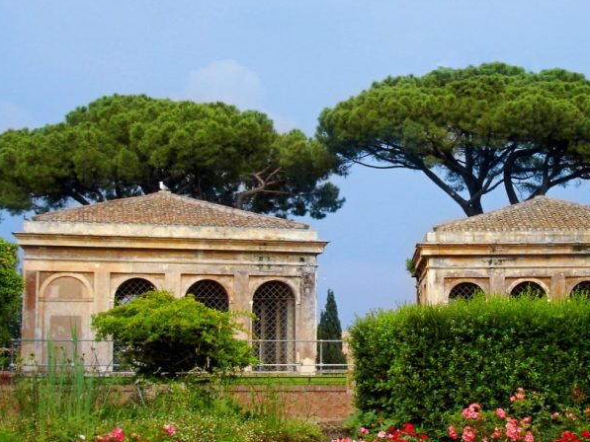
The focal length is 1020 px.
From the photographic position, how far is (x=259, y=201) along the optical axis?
173ft

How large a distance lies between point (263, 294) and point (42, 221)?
7996 mm

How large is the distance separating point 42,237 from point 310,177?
21.2m

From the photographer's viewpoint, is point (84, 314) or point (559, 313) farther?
point (84, 314)

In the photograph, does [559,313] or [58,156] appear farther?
[58,156]

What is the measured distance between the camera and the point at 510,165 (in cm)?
4886

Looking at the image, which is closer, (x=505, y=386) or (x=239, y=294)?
(x=505, y=386)

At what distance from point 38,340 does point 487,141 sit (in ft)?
85.6

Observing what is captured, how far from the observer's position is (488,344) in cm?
1530

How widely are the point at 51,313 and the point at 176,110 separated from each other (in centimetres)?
1898

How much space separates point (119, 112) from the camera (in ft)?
169

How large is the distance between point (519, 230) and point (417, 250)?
3729 mm

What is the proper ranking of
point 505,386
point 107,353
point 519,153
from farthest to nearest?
point 519,153 → point 107,353 → point 505,386

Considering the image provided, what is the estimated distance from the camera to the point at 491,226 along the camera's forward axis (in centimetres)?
3620

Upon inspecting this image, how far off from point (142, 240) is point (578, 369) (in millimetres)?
21009

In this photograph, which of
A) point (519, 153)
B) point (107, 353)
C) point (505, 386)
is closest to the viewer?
point (505, 386)

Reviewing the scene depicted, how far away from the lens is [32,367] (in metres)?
26.5

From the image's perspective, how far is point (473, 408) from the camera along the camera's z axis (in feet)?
43.3

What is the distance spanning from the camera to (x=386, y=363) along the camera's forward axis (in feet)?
52.1

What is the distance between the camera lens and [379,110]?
49.1 m

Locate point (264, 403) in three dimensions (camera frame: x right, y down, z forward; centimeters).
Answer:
(-57, 342, 1928)

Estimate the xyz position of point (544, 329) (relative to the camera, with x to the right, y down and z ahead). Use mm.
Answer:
(3763, 1638, 15239)

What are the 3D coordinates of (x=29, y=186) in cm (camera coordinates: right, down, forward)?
(-1267, -164, 4955)
